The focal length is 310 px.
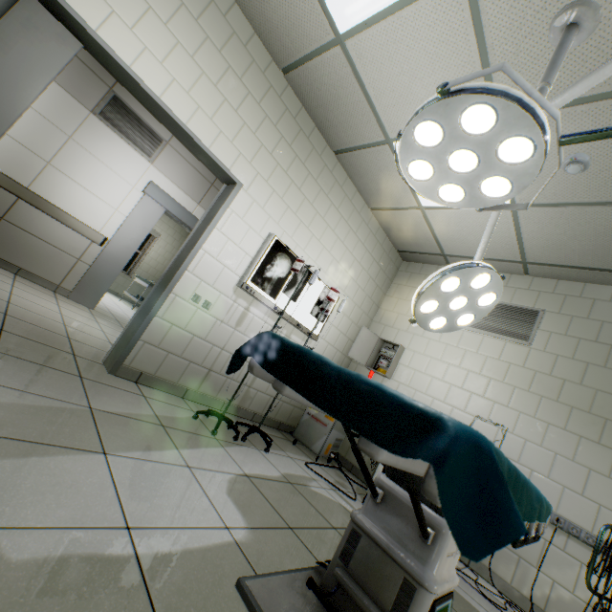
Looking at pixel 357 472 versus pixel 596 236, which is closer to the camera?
pixel 596 236

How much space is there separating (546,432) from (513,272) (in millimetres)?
1978

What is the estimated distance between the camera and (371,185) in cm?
391

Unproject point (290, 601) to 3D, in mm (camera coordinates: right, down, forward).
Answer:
(-62, 1155, 1198)

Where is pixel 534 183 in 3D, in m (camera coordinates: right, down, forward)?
(2.06, -1.11, 2.76)

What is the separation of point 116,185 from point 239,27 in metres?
3.45

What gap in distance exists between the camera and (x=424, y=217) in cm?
397

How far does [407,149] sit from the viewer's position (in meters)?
1.48

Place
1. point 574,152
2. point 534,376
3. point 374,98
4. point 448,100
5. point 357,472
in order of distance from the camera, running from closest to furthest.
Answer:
point 448,100
point 574,152
point 374,98
point 534,376
point 357,472

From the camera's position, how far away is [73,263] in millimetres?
4875

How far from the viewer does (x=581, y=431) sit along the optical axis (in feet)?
9.70

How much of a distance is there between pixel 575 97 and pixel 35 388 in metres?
3.14

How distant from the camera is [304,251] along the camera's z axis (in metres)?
3.78

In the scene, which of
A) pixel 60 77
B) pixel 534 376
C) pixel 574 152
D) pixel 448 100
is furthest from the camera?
pixel 60 77

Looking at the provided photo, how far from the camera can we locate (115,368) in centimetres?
265

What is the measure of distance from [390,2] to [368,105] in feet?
2.71

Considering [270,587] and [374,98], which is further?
[374,98]

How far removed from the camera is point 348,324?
15.3 ft

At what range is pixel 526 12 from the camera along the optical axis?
71.6 inches

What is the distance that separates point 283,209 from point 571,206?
2.76 metres

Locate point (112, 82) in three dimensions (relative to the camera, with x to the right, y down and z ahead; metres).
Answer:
(-2.99, -3.44, 4.72)

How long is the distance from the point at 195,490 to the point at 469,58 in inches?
130

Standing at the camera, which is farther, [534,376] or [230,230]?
[534,376]
